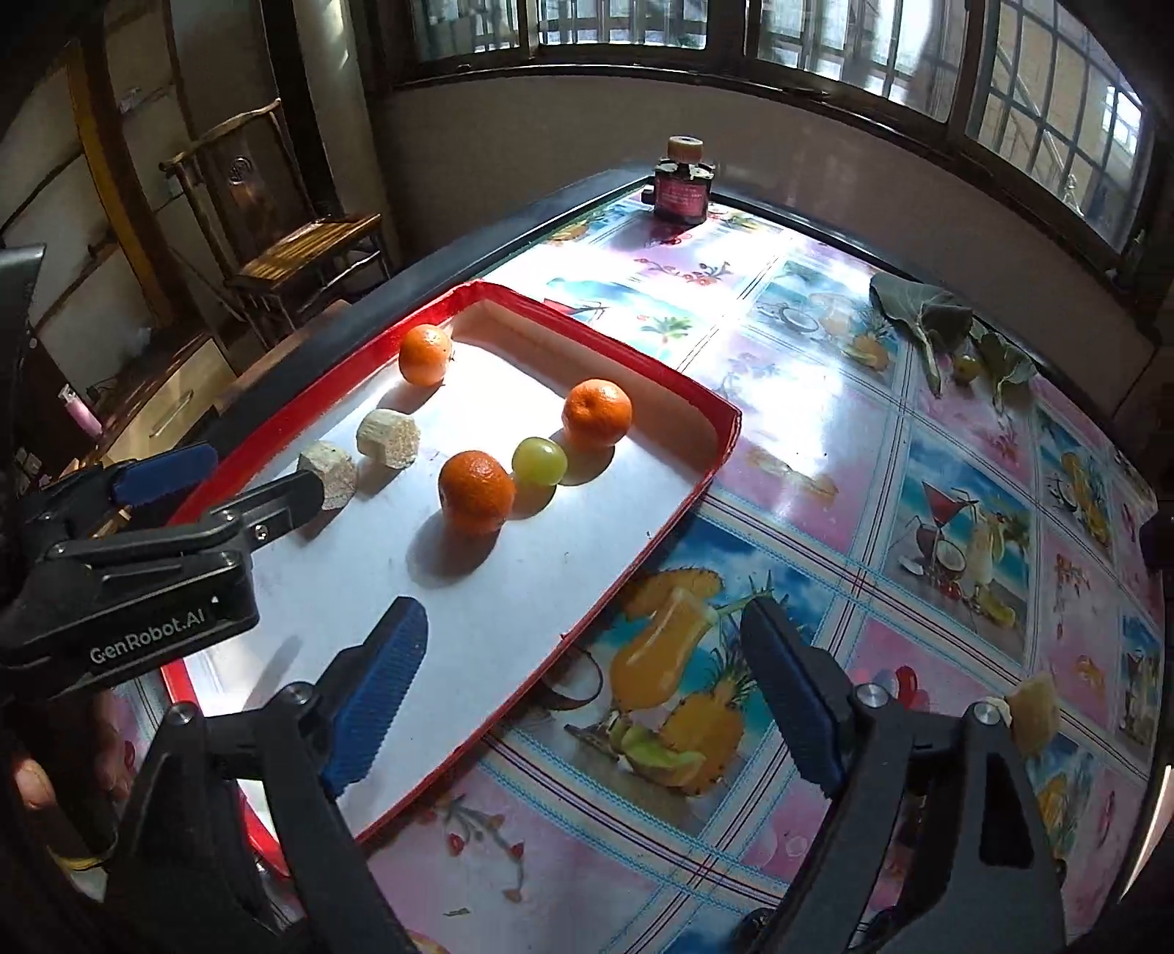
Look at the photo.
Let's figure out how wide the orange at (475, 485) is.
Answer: 0.033 meters
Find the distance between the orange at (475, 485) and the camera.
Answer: 0.185 meters
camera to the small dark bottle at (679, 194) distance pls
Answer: 0.369 meters
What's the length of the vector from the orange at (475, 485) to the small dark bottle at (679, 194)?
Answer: 0.366 meters
